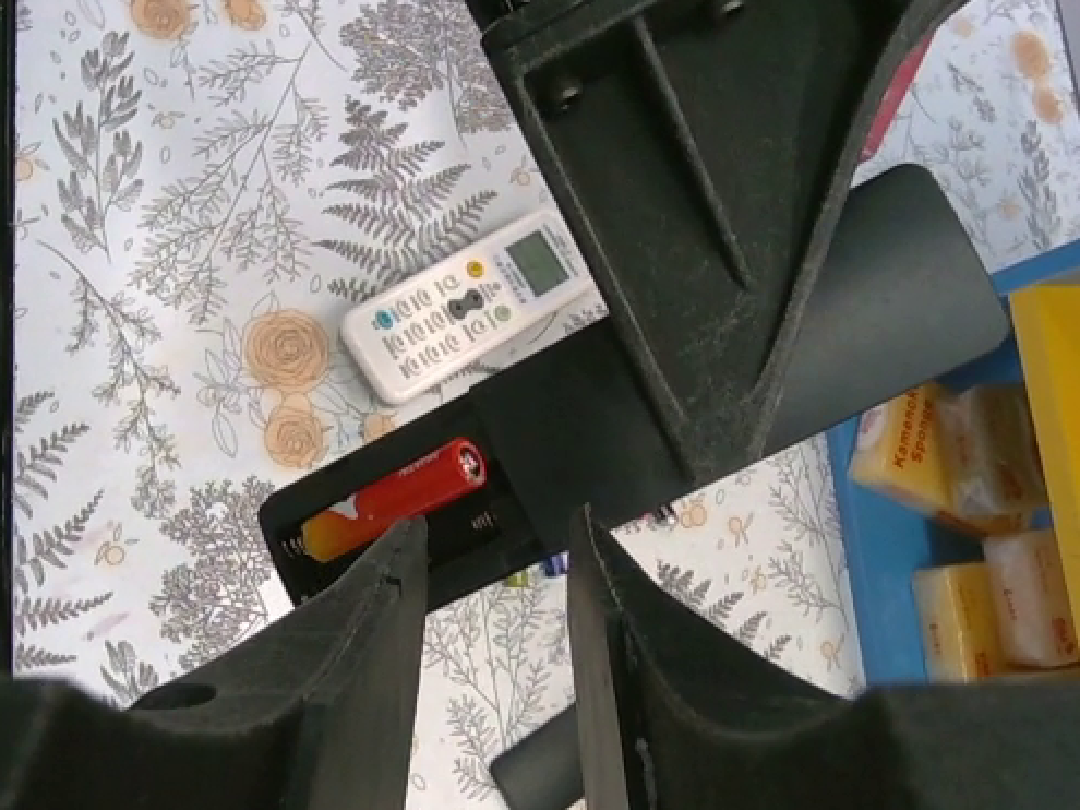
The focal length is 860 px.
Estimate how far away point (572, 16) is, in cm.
13.4
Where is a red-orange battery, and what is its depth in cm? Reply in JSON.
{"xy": [448, 474], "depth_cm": 16.5}
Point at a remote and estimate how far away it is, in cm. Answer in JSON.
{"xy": [463, 306], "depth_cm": 40.8}
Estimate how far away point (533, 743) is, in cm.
40.1
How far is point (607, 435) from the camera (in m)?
0.164
